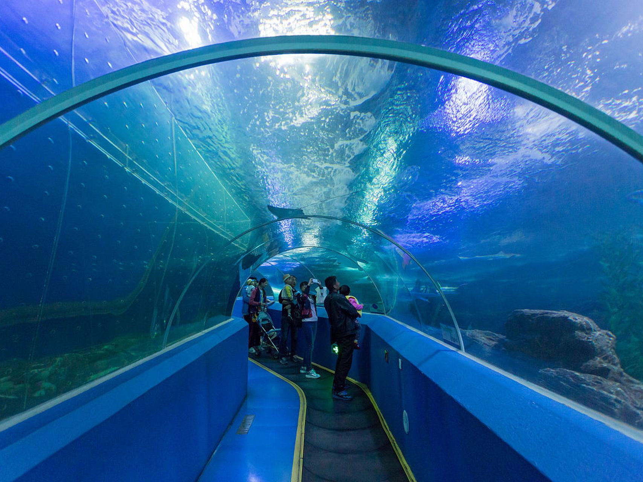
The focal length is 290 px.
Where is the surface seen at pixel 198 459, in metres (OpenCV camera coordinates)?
(-1.34, 2.37, 3.12)

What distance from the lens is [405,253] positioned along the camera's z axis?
5616 millimetres

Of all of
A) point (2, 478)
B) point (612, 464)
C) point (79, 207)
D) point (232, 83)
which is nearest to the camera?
point (2, 478)

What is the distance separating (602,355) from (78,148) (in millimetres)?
4838

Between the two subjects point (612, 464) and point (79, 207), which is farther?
point (79, 207)

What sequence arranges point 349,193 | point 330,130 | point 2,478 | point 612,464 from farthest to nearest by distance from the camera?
1. point 349,193
2. point 330,130
3. point 612,464
4. point 2,478

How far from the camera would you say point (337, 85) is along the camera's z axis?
2.60m

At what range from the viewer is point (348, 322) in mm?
5256

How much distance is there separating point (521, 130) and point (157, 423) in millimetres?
4002

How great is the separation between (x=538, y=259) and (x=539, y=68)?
6792 mm

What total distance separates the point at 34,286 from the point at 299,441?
369 centimetres

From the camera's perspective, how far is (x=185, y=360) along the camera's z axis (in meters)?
2.97

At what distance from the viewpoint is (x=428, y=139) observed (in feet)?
9.91

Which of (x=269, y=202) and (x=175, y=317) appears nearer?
(x=175, y=317)

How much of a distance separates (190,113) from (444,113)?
7.76 ft

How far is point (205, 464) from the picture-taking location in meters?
3.36

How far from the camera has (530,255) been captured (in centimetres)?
647

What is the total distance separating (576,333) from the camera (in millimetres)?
3518

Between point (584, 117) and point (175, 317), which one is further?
point (175, 317)

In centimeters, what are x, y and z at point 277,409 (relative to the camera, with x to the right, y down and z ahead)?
(-77, 292, 502)

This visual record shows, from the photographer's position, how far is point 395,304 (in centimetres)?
712

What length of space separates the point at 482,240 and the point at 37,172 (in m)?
5.19

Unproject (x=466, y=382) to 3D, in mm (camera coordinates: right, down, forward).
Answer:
(1285, 1250, 2624)
